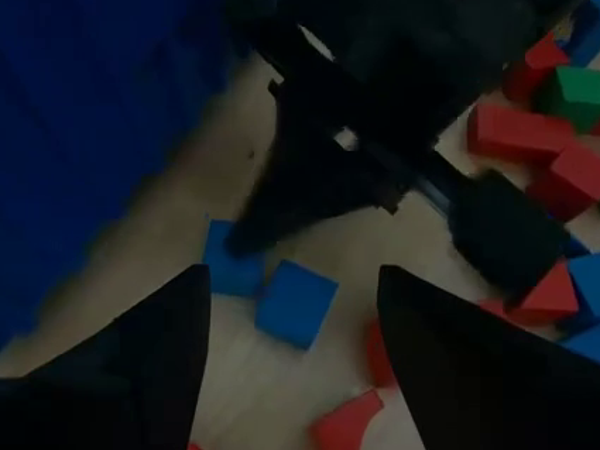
* **Image vertical correction to aim the jaws at the blue block at (295, 305):** Down
* **fingertip plane to the blue block at (295, 305):** 93 millimeters
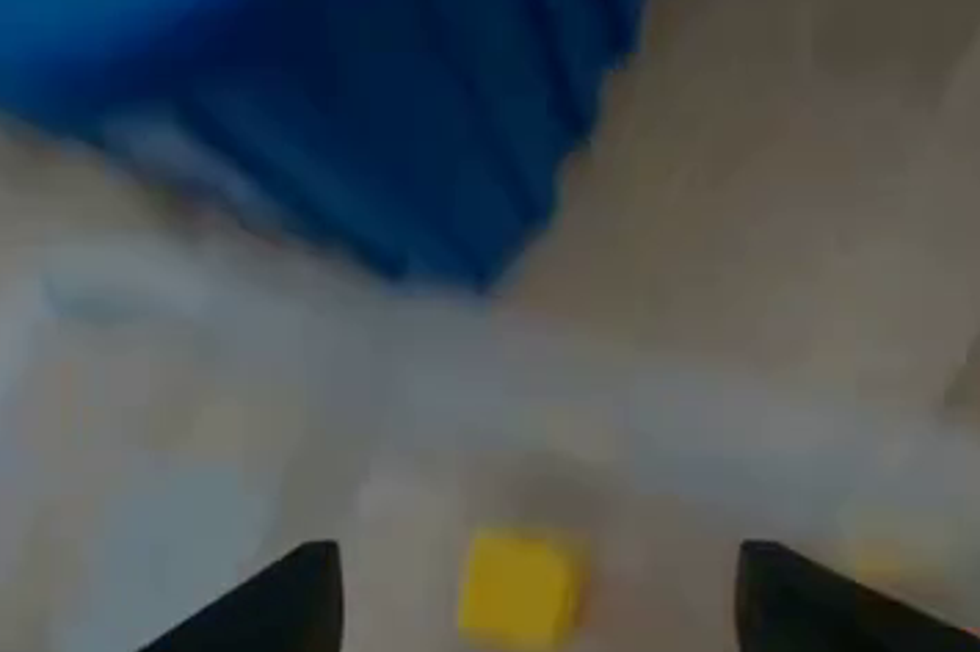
* **Image vertical correction to aim the jaws at the yellow block at (517, 592):** Down
* **fingertip plane to the yellow block at (517, 592):** 141 millimeters
